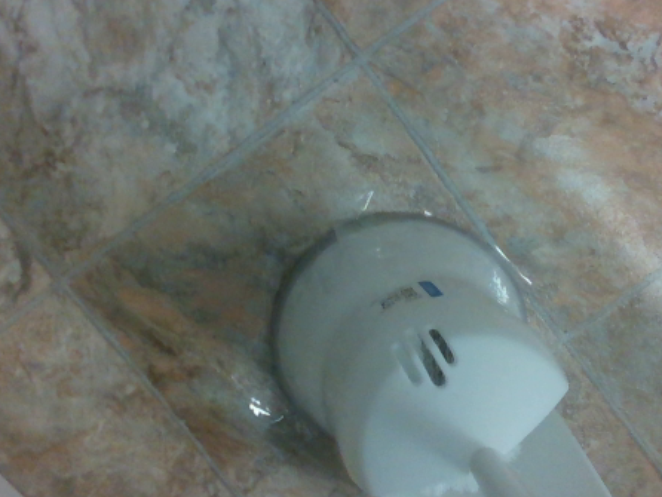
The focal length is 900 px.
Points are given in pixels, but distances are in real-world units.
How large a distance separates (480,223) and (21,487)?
28.6 cm

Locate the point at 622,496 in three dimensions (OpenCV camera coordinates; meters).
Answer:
(0.176, 0.149, 0.543)

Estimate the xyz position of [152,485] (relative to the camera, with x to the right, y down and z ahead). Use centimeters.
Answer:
(-9.9, 13.1, 51.2)

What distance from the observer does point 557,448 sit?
388 millimetres

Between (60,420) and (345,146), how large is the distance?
8.37 inches

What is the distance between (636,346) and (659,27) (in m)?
0.184

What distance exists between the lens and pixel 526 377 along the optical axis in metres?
0.303

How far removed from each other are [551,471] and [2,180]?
0.305 metres

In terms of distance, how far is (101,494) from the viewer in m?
0.509

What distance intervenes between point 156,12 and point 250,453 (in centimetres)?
24.5

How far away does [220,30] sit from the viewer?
0.467m

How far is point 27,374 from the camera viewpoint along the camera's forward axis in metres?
0.491

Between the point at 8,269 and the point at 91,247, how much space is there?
4.3 cm

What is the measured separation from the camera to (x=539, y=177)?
498 mm

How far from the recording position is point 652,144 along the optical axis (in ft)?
1.644

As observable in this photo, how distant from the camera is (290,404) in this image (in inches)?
20.03

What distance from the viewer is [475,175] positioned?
0.494m

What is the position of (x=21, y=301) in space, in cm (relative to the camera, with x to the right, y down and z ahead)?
(-16.1, 2.8, 48.4)
